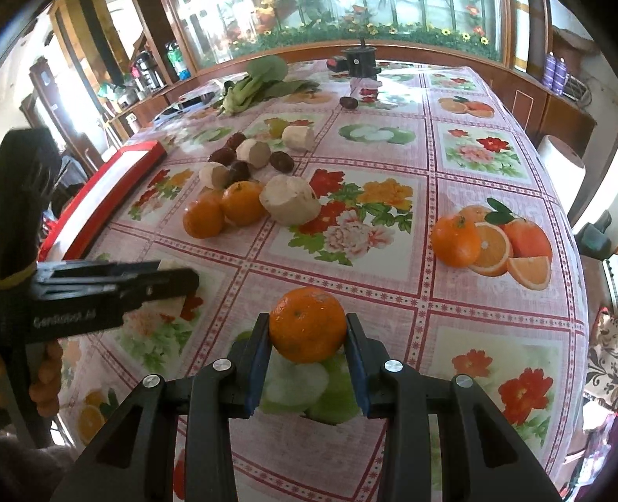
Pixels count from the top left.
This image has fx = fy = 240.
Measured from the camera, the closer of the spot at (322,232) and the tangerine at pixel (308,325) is the tangerine at pixel (308,325).
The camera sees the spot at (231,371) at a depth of 0.07 m.
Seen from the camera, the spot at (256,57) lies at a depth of 0.96 m.
